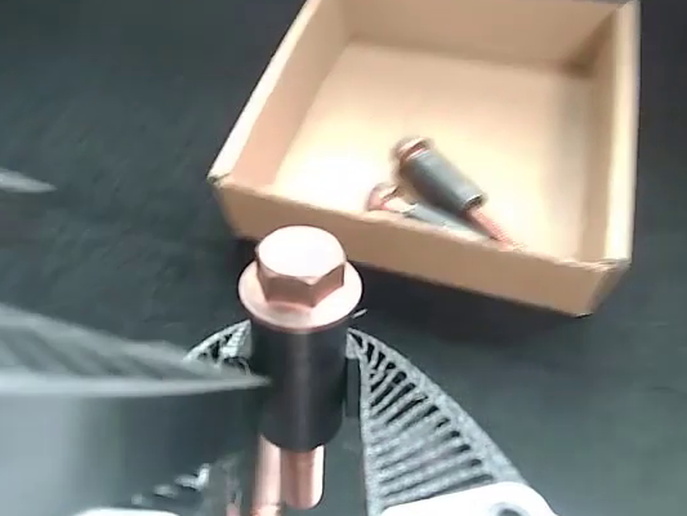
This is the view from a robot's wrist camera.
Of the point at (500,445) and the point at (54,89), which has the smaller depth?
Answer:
The point at (500,445).
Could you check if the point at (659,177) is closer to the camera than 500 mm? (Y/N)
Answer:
Y.
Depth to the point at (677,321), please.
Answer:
247 mm.
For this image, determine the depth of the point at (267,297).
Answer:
106 mm.
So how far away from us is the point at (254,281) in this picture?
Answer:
109 mm.
